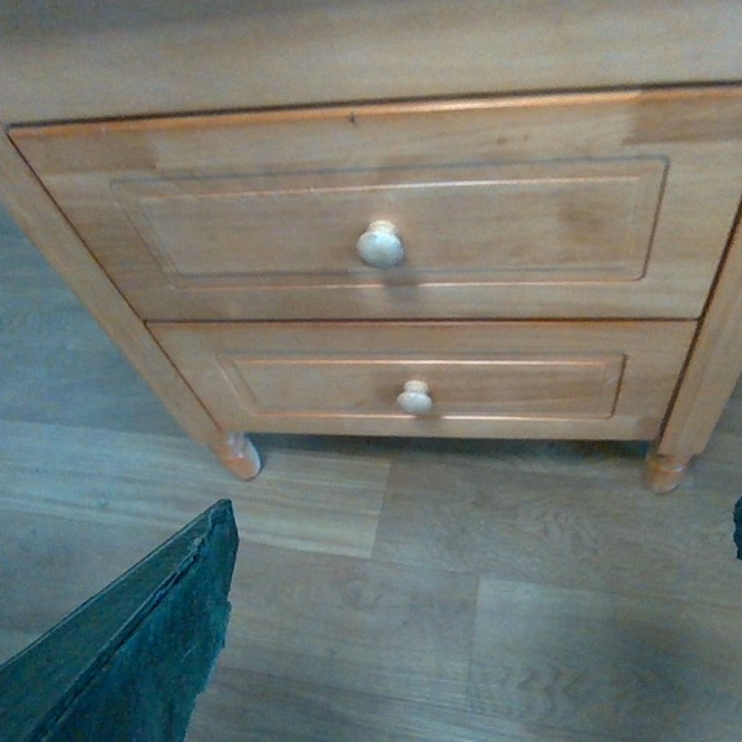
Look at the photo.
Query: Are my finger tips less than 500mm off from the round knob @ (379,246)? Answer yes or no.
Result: Yes.
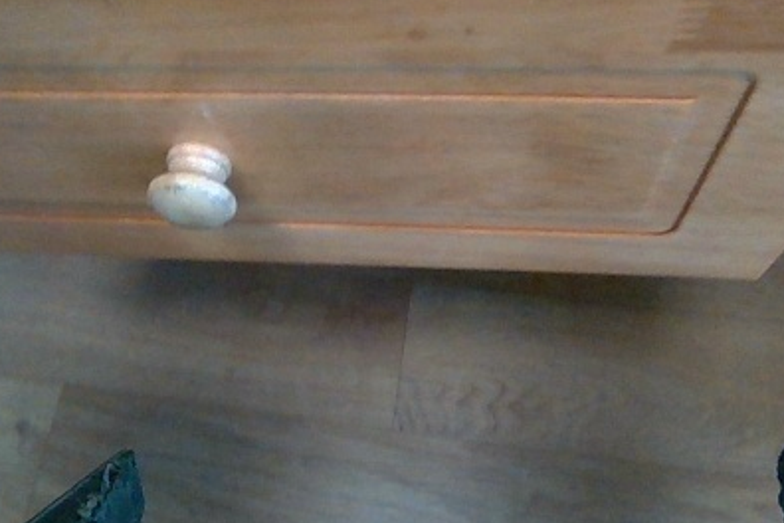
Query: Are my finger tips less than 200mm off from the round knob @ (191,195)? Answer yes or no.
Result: Yes.
